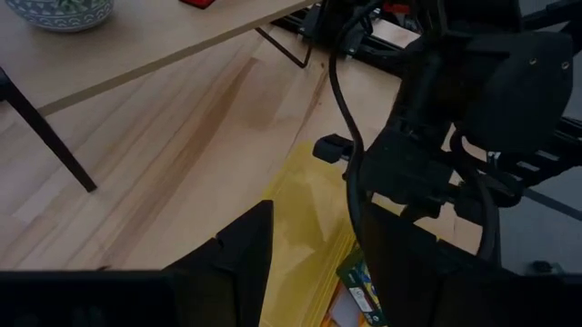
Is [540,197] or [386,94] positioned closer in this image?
[386,94]

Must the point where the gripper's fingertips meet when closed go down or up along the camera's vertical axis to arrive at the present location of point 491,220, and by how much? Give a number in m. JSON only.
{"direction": "down", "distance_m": 0.025}

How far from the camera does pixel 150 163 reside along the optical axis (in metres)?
0.40

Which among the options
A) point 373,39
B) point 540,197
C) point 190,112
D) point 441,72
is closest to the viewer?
point 441,72

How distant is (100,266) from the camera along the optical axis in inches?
12.79

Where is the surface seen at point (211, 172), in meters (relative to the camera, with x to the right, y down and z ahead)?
(-0.114, 0.008, 0.412)

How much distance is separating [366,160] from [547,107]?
0.12m

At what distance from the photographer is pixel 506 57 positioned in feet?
0.63

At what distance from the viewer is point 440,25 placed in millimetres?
229

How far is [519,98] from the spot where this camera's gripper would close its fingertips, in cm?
16.6

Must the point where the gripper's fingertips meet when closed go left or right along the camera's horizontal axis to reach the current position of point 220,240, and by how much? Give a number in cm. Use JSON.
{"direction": "left", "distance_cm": 2.8}

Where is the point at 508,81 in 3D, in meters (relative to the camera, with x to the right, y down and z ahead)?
(0.134, -0.053, 0.181)

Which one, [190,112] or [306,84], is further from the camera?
[306,84]

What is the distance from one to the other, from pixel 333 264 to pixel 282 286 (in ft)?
0.24

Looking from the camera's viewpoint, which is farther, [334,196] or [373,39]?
[373,39]

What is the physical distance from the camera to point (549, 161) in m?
0.63

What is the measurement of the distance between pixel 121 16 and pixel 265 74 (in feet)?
0.83

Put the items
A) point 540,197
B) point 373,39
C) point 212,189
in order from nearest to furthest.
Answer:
point 212,189 < point 373,39 < point 540,197

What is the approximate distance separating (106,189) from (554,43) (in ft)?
1.47

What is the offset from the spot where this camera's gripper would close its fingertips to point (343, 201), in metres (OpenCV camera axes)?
(0.064, 0.032, 0.322)

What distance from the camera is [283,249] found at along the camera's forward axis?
37.7cm

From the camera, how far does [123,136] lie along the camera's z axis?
410mm

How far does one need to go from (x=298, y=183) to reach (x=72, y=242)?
285 mm

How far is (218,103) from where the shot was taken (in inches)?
18.80

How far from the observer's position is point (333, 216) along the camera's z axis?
415 millimetres

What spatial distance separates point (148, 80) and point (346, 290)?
42.9 cm

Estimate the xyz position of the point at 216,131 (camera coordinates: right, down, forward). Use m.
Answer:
(-0.116, -0.054, 0.449)
